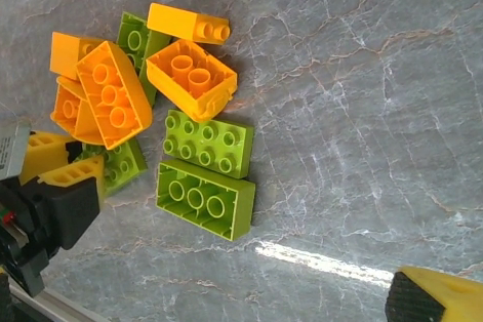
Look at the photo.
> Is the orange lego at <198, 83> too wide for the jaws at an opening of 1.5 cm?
Yes.
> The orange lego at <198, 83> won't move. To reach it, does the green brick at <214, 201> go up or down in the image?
up
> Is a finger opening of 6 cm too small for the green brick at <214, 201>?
No.
